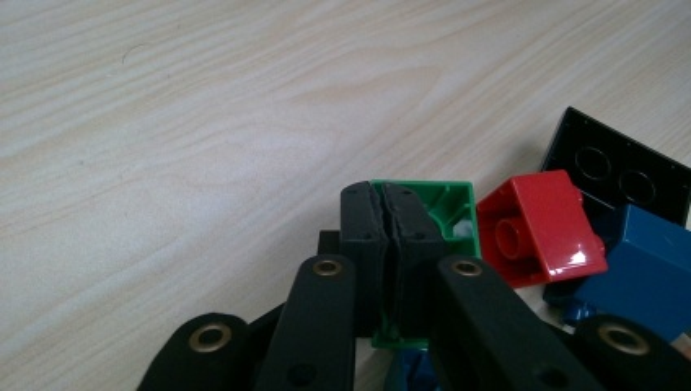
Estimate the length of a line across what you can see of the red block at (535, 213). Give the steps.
Real size: about 3.1 cm
Edge pixels: (528, 175), (549, 282)
Size in pixels = sqrt((549 - 528)^2 + (282 - 175)^2) = 109 px
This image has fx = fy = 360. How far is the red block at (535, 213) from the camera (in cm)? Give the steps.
Distance from the camera = focal length * real size / size in pixels = 360 * 3.1 / 109 = 10.2 cm
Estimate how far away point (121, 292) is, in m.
0.11
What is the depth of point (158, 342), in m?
0.11
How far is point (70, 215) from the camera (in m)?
0.12
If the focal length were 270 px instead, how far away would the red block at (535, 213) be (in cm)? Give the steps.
Distance from the camera = focal length * real size / size in pixels = 270 * 3.1 / 109 = 7.7 cm
